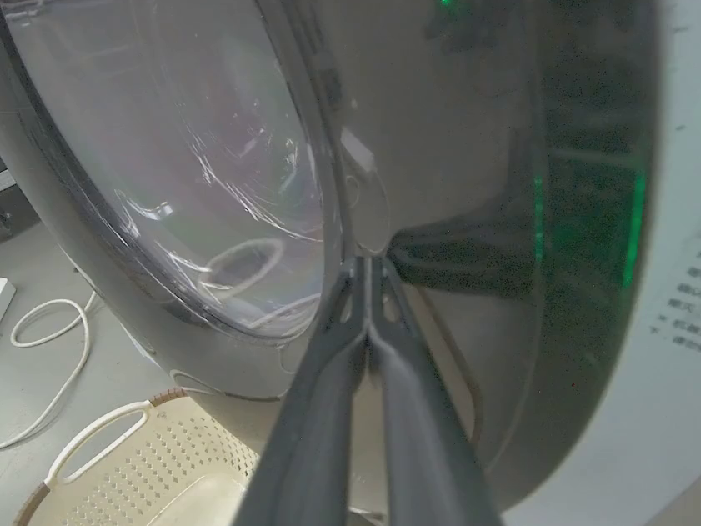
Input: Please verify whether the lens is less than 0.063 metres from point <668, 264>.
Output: no
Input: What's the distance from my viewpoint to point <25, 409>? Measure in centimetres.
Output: It's 64.9 centimetres away.
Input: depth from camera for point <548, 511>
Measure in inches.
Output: Depth: 9.1 inches.
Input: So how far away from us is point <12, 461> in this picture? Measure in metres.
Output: 0.585 metres.
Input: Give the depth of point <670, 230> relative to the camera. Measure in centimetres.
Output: Around 11.3 centimetres.
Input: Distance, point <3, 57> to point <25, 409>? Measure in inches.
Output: My estimate is 23.4 inches.
